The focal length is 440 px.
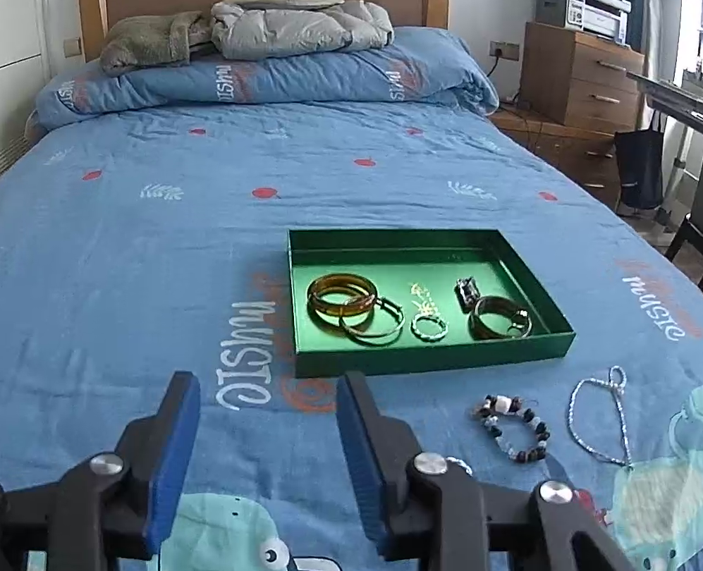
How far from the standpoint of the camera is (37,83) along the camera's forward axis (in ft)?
4.348

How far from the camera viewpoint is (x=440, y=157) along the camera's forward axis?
94.3 cm

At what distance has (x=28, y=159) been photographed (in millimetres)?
847

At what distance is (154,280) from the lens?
0.484 metres

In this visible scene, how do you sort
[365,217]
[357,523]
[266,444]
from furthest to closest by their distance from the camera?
[365,217], [266,444], [357,523]

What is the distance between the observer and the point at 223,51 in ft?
3.734

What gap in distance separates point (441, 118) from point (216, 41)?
736 millimetres

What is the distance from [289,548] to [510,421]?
0.722 feet

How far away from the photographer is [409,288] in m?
0.516

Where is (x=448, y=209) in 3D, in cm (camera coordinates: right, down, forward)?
(16.9, -12.8, 72.1)

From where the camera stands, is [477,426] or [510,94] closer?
[477,426]

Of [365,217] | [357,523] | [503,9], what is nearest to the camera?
[357,523]

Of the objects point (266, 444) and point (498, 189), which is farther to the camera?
point (498, 189)

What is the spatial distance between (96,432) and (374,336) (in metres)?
0.280

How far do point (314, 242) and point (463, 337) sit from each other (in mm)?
225

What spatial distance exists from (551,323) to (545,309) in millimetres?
20

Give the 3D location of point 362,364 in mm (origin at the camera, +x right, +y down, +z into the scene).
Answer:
(11, 71, 390)

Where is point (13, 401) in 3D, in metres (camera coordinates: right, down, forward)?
(-0.319, 0.119, 0.313)

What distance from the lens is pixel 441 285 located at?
52.9 centimetres

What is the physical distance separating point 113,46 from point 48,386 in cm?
118.2

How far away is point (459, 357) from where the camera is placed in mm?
406

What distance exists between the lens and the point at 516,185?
33.39 inches
